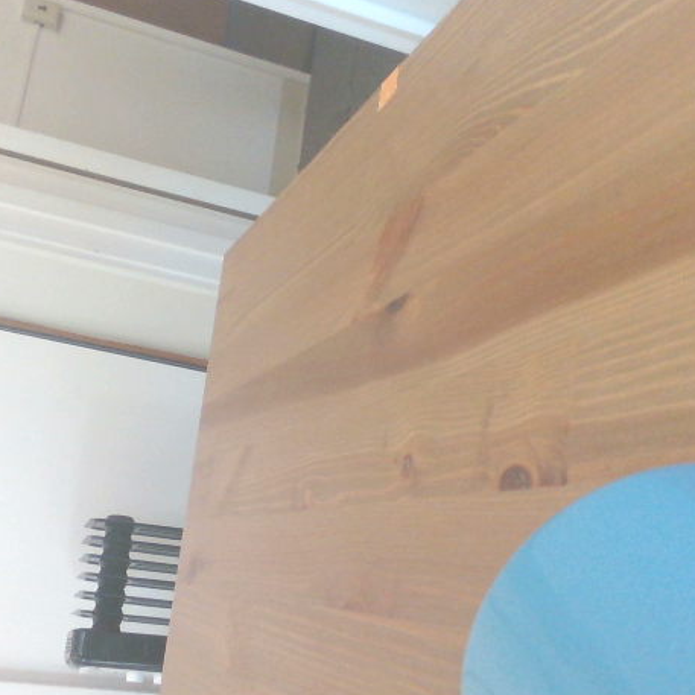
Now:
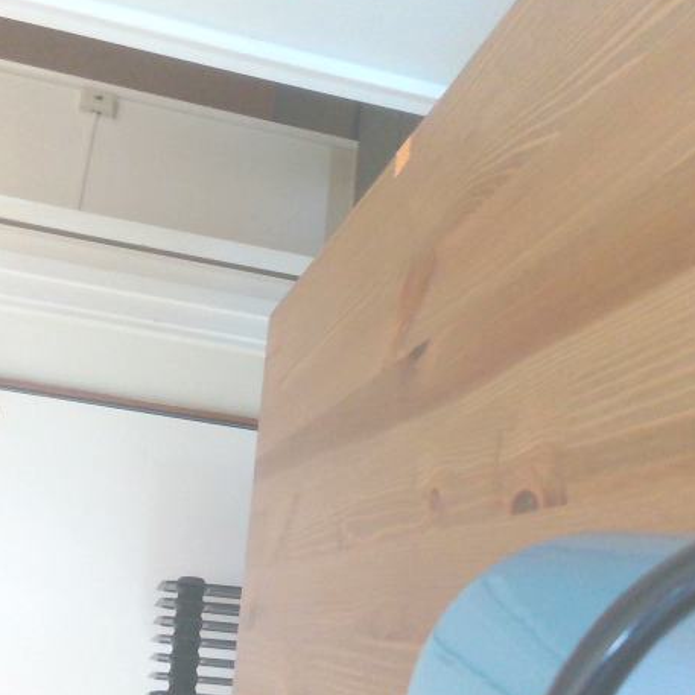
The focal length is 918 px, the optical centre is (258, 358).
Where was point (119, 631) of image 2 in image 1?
[44, 565]
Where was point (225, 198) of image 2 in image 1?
[172, 127]
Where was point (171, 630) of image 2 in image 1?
[97, 568]
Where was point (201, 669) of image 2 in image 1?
[126, 608]
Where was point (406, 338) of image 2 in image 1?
[382, 289]
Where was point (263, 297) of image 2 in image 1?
[209, 233]
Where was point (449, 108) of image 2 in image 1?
[447, 37]
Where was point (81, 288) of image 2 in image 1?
[18, 212]
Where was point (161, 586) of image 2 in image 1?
[89, 523]
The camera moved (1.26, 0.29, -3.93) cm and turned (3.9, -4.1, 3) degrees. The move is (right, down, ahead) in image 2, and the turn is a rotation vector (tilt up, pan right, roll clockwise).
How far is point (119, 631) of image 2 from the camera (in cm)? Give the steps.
Match in image 1: (44, 565)
Lens distortion: small
Corrected for the turn = (44, 565) rotated by (-3.9, 4.1, -3) degrees = (122, 638)
Disparity in y = 638 - 631 = 7 px, too small to triangulate
Depth ≈ 226.0 cm
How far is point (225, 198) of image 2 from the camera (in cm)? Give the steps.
Match in image 1: (172, 127)
Lens distortion: small
Corrected for the turn = (172, 127) rotated by (-3.9, 4.1, -3) degrees = (229, 196)
Disparity in x = 229 - 225 = 4 px, too small to triangulate
Depth ≈ 319.6 cm
